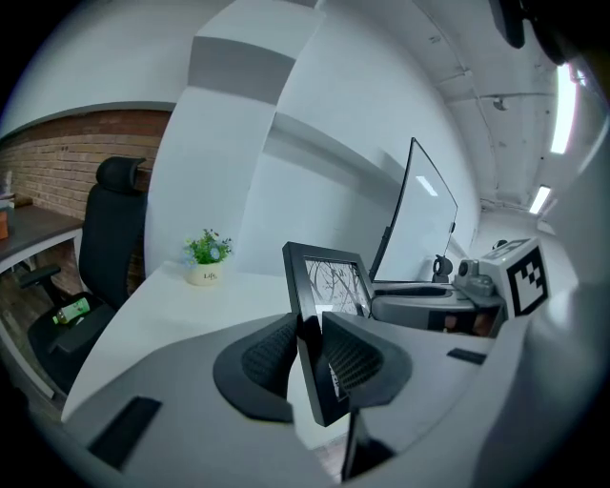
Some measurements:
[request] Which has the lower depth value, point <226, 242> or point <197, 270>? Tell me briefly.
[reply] Point <226, 242> and point <197, 270> differ in depth, and the closer of them is point <197, 270>.
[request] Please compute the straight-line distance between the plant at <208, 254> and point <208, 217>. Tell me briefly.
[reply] The actual distance between the plant at <208, 254> and point <208, 217> is close to 181 mm.
